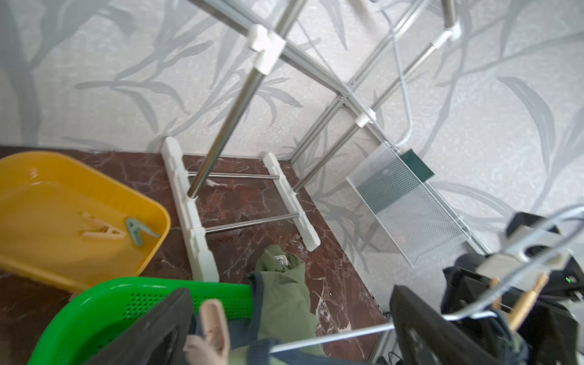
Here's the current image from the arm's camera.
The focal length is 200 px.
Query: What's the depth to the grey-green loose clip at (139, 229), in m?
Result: 0.40 m
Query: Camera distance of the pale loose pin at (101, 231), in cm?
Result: 37 cm
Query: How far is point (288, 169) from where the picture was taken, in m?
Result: 0.93 m
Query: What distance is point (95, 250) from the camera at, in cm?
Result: 35 cm
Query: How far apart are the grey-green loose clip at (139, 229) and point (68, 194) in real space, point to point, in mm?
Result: 130 mm
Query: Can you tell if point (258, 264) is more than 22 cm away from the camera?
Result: yes
